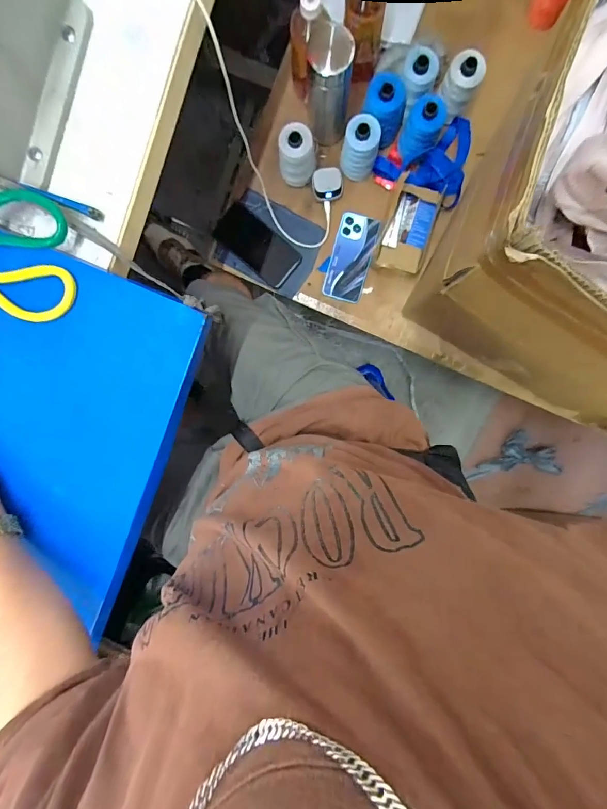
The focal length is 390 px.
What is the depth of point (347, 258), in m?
0.767
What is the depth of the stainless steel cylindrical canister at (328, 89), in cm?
64.0
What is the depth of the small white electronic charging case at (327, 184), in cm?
74.4
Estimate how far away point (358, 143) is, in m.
0.664
